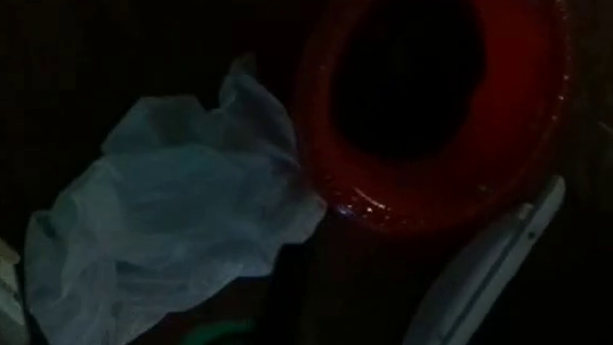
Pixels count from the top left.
How far back from the lens is the white curved strip @ (479, 294)? Approx. 43.9 cm
From the camera, how far is the white crumpled scrap @ (176, 218)? Approx. 37.8 cm
What's the depth to pixel (572, 122)? Approx. 46.2 cm
From this vantage point, how far off is pixel (198, 67)? Approx. 36.2 cm
